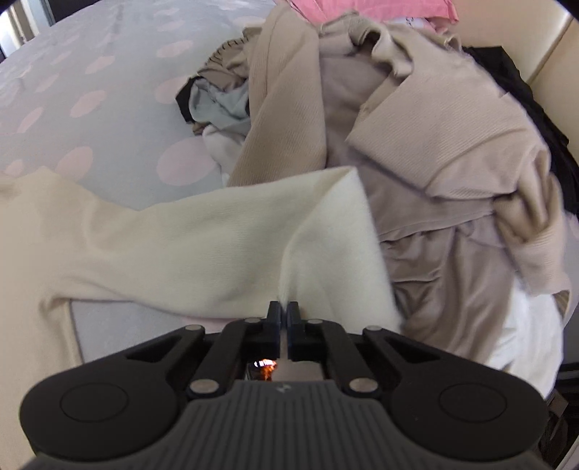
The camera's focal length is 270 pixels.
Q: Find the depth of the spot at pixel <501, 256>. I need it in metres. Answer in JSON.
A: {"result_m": 0.137}
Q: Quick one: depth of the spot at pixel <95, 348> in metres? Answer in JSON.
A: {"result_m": 0.194}
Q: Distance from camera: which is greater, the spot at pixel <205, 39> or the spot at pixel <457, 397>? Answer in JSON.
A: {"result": "spot at pixel <205, 39>"}
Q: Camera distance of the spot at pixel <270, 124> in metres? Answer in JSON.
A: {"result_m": 0.182}
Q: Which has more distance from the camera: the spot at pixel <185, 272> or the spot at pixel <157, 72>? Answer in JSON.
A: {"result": "spot at pixel <157, 72>"}
